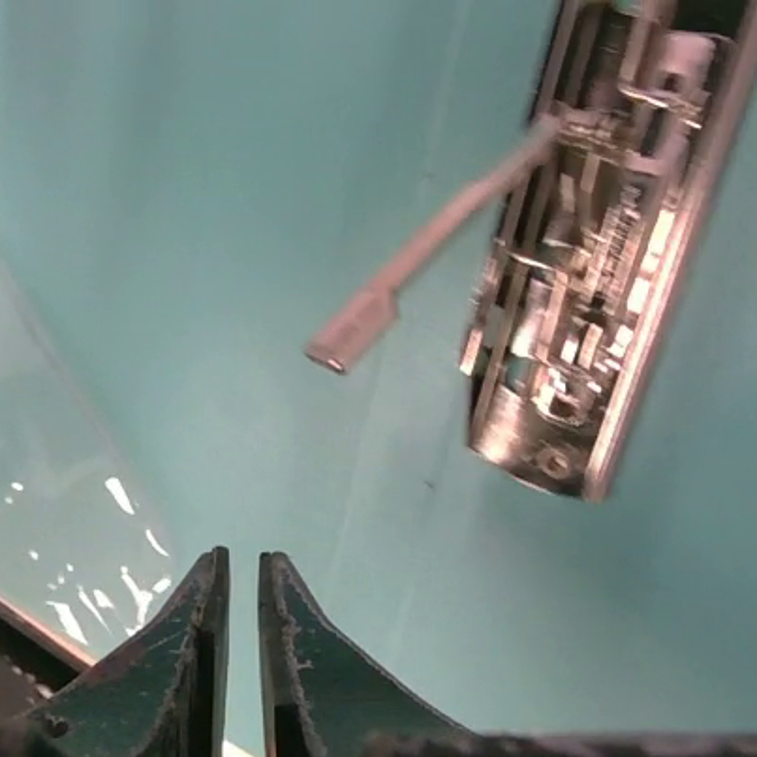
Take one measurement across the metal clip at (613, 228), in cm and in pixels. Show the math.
True size: about 3.4 cm
Endpoints: (511, 193), (687, 254)
Size in pixels = sqrt((687 - 511)^2 + (254 - 193)^2) = 186 px
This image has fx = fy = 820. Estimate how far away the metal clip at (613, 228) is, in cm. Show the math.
Distance from the camera = focal length * true size / size in pixels = 820 * 3.4 / 186 = 15.0 cm
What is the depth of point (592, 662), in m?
0.17
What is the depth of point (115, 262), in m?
0.22
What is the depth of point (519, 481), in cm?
16.6
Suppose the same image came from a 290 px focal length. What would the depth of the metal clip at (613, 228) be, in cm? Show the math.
Distance from the camera = focal length * true size / size in pixels = 290 * 3.4 / 186 = 5.3 cm
